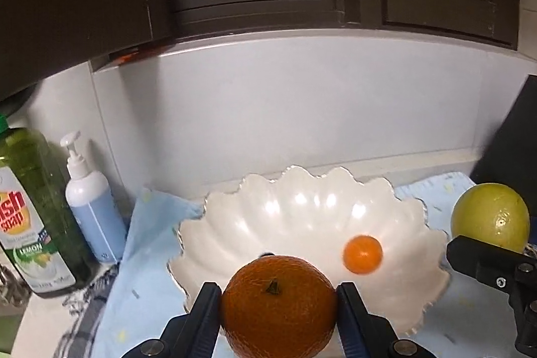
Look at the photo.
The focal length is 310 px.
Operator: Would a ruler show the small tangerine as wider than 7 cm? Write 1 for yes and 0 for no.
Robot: 0
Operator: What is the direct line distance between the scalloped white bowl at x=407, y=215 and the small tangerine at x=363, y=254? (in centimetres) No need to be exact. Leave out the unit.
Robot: 8
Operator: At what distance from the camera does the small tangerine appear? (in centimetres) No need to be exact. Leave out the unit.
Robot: 33
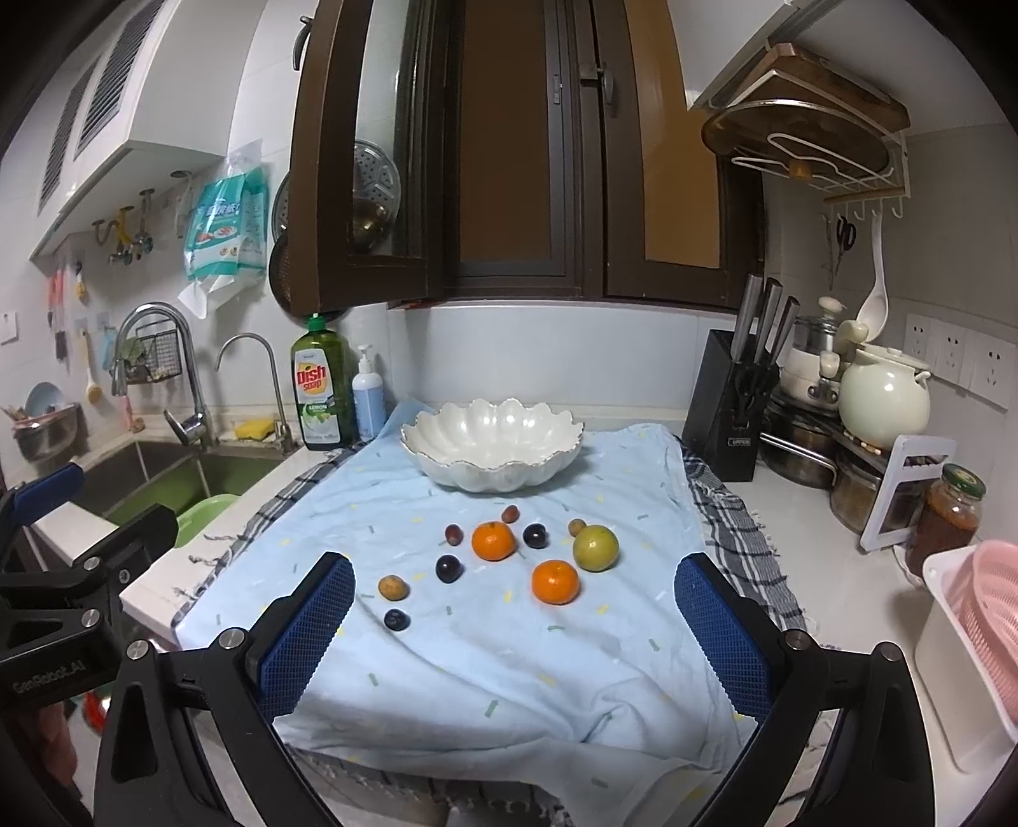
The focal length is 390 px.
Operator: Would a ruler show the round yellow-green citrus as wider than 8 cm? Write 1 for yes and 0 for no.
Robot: 0
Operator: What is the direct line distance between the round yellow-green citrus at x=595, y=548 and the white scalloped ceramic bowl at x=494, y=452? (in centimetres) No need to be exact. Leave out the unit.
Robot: 32
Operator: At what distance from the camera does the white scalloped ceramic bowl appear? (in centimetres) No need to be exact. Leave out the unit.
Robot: 67
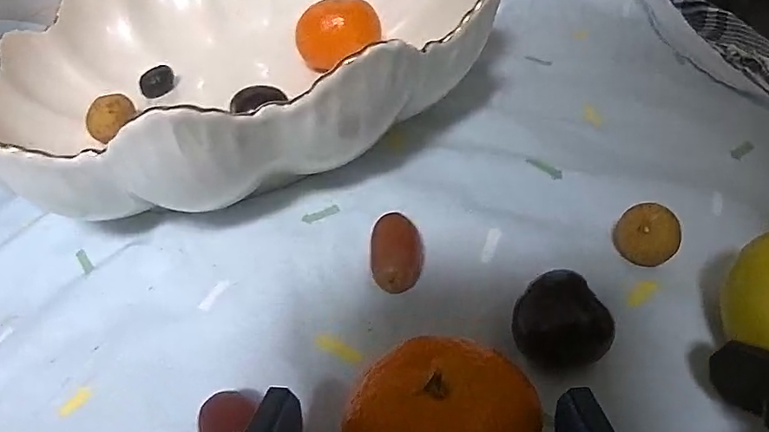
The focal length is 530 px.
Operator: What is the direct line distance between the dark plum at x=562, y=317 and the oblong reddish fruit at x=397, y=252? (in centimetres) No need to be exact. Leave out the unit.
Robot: 6
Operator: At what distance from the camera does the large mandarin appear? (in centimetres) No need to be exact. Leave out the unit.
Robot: 11
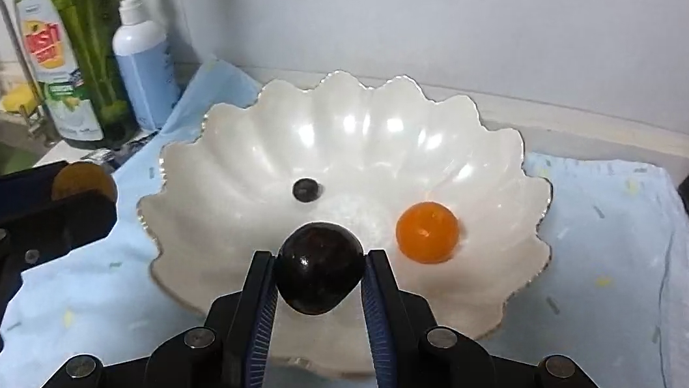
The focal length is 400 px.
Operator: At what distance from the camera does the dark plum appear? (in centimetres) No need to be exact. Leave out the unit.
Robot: 11
